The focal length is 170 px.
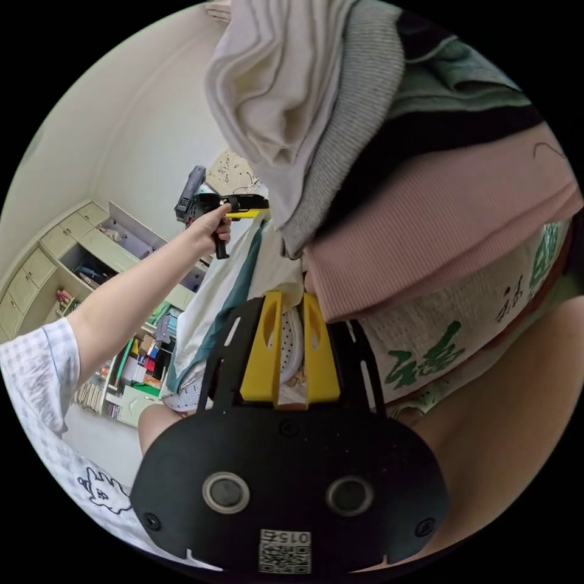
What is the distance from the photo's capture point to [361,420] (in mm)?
45

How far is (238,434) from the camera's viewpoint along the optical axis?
0.041 m

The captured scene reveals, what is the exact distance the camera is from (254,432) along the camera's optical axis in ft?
0.138

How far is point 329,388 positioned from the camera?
0.060 m

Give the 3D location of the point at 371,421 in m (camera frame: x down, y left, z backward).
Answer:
(0.042, -0.027, -0.044)

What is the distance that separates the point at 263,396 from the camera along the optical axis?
5.8 centimetres

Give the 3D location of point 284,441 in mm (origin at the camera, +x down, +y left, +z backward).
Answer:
(44, 2, -40)

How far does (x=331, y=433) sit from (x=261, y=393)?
30 millimetres

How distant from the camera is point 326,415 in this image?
0.047 meters

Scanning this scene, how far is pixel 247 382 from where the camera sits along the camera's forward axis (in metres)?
0.062

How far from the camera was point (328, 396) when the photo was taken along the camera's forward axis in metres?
0.058

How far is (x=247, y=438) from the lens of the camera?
0.040 metres

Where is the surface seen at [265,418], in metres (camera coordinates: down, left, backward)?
(0.040, 0.008, -0.046)
